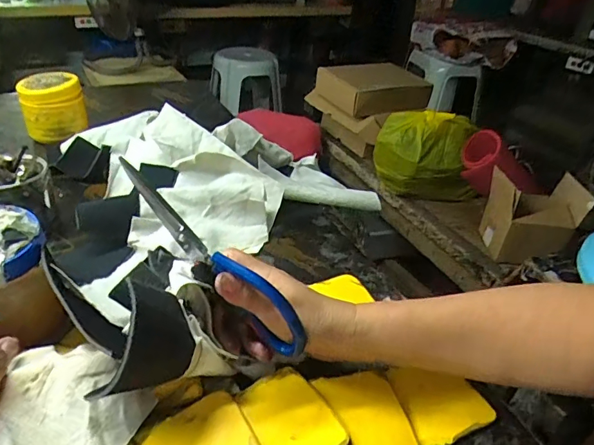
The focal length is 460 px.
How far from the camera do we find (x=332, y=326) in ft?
1.13

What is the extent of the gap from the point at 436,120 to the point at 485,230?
0.919 feet

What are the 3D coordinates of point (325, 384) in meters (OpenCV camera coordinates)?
(0.023, 0.129, 0.365)

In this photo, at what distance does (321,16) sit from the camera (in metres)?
2.58

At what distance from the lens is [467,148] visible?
1037mm

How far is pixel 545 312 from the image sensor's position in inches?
13.10

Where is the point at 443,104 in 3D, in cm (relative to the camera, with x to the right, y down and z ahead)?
(69.7, -56.4, 221.5)

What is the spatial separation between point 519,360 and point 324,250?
0.26 m

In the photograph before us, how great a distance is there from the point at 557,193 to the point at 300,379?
0.84 meters

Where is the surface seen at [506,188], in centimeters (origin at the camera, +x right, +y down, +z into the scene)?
(43.7, -7.2, 97.4)

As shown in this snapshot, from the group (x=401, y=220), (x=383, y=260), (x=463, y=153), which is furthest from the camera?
(x=383, y=260)

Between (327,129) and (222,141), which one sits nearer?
(222,141)

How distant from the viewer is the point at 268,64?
2037 millimetres

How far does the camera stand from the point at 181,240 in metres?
0.34

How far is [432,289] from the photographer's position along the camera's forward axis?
1395 millimetres

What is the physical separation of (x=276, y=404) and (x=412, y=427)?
10.8 centimetres

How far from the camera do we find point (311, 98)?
1.37 meters

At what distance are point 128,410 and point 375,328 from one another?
0.19m

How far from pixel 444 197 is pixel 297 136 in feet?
1.87

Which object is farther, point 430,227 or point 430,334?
point 430,227

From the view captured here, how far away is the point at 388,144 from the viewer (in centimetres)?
111.2

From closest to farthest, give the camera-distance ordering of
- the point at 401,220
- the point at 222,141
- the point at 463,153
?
the point at 222,141 < the point at 463,153 < the point at 401,220

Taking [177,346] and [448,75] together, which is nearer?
[177,346]
